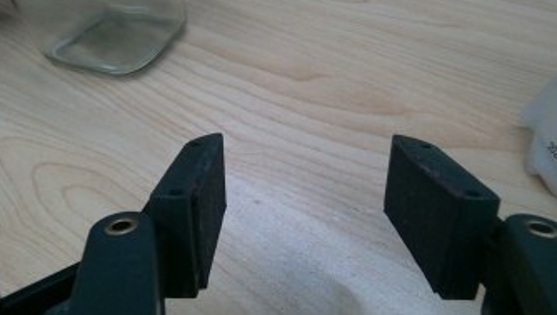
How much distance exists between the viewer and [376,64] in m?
0.21

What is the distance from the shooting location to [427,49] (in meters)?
0.22

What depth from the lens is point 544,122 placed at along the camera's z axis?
0.15 metres

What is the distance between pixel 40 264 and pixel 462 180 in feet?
0.45

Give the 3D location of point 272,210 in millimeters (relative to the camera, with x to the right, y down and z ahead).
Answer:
(-2, 21, 144)

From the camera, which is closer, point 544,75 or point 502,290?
point 502,290

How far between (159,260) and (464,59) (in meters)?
0.21

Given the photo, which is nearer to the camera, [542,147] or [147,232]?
[147,232]

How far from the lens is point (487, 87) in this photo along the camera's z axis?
19.5 centimetres

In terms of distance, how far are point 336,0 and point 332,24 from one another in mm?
32

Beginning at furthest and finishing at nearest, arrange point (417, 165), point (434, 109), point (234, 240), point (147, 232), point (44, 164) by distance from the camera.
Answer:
1. point (434, 109)
2. point (44, 164)
3. point (234, 240)
4. point (417, 165)
5. point (147, 232)

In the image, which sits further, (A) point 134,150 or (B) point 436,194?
(A) point 134,150

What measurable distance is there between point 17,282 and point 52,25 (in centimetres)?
12.9

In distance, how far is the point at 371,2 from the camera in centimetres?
25.6

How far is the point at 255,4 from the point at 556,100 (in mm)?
189

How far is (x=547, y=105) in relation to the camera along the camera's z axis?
0.483 ft

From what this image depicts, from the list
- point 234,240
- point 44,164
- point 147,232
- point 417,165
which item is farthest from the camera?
point 44,164

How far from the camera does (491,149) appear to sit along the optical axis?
16.6 centimetres

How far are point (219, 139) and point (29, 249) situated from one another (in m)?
0.09

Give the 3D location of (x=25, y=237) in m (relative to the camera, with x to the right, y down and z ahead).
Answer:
(-0.095, 0.030, 0.135)

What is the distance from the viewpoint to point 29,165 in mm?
158

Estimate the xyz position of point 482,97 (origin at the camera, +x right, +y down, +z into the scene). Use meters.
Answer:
(0.108, -0.032, 0.190)

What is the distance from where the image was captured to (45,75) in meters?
0.20
